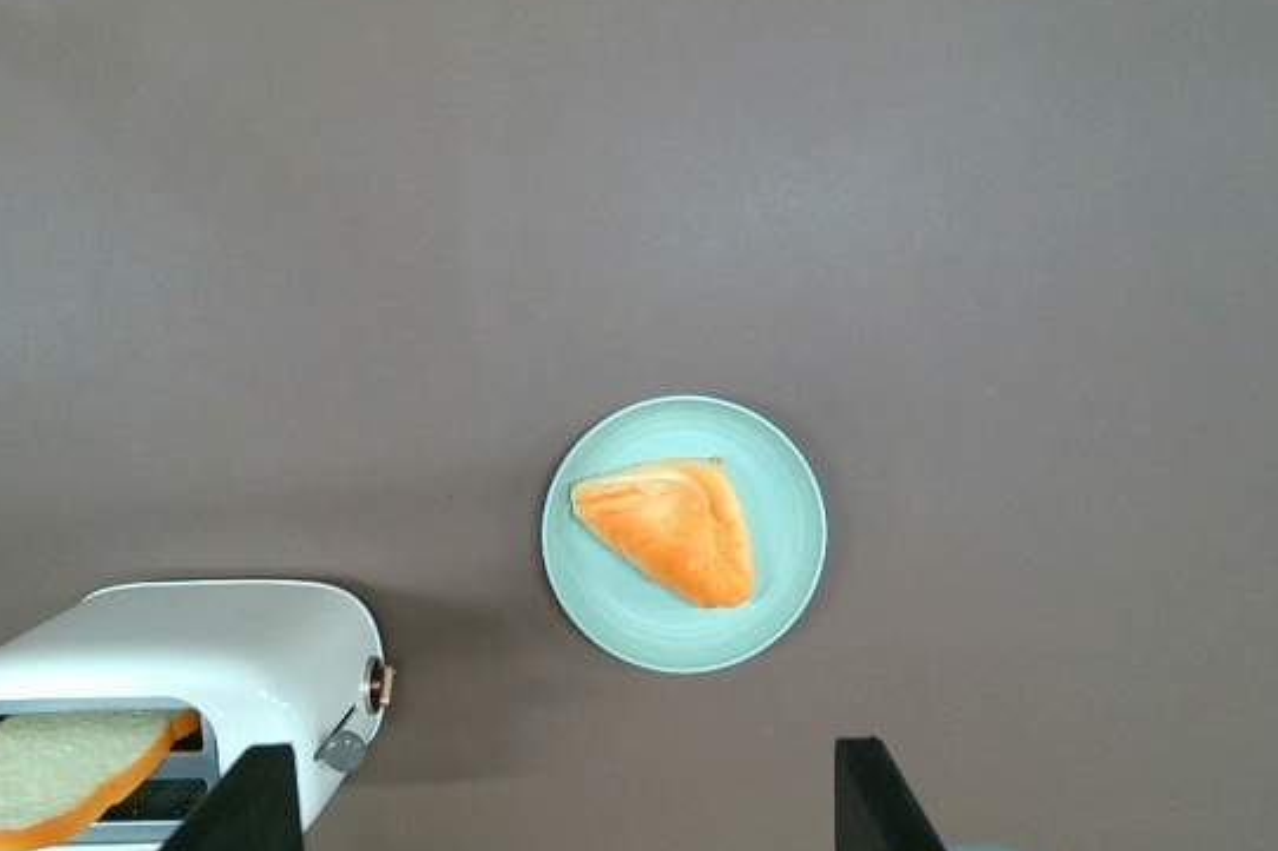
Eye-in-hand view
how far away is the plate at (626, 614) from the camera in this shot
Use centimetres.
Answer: Approx. 66.1 cm.
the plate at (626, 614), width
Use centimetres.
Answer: Approx. 20.1 cm.
